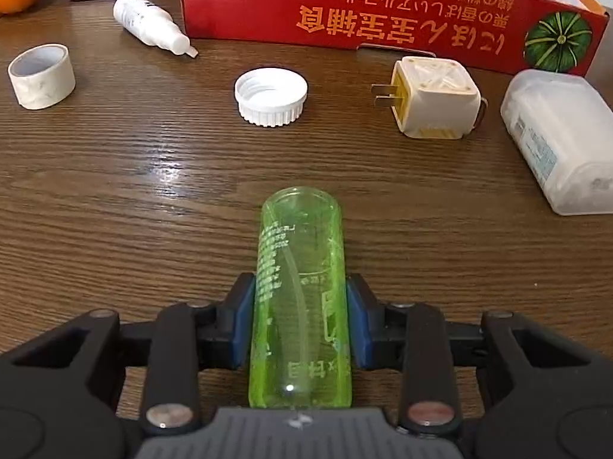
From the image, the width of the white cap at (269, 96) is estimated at 4.1 cm.
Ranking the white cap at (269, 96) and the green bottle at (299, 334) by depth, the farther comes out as the white cap.
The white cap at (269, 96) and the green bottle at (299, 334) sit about 16.3 cm from each other.
